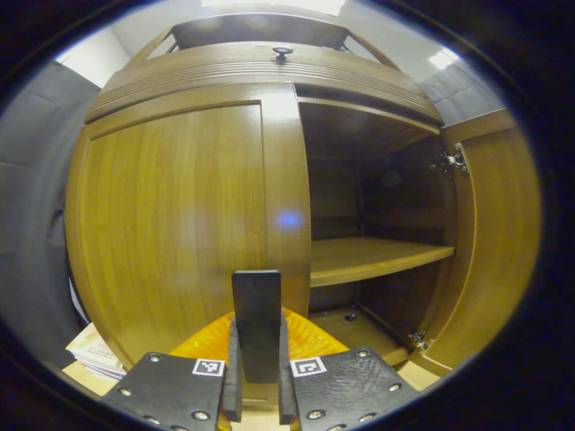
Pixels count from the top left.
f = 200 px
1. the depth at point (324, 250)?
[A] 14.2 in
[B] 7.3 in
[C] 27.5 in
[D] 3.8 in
[A] 14.2 in
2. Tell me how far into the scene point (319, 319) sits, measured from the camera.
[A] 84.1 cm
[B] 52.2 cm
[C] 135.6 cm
[B] 52.2 cm
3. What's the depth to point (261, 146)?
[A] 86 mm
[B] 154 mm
[B] 154 mm
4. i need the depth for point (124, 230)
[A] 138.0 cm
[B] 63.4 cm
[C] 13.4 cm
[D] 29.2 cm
[C] 13.4 cm
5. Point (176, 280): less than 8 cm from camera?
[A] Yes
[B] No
[B] No
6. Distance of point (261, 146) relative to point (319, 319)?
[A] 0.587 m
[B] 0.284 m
[A] 0.587 m
